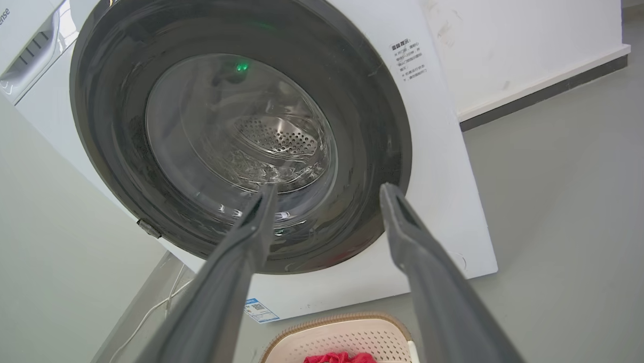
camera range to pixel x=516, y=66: 83 centimeters
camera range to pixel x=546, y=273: 50 centimeters
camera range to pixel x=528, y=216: 61 centimeters
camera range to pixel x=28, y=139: 93 centimeters
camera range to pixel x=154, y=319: 106 centimeters
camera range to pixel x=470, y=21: 77 centimeters
